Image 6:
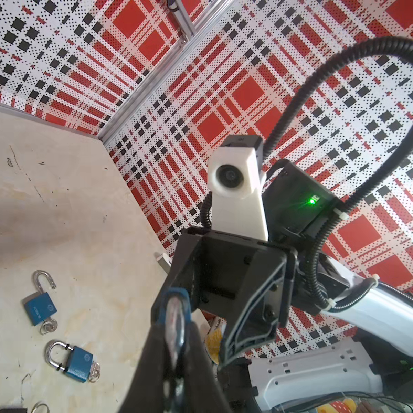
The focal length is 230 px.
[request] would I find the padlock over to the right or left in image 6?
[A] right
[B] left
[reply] B
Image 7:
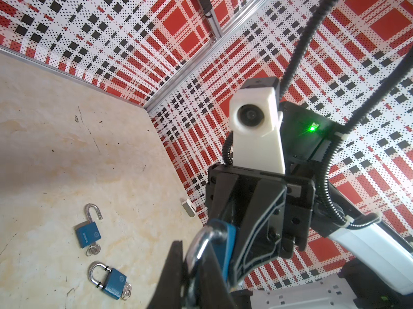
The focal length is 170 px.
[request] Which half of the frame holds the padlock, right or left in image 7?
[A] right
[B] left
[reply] B
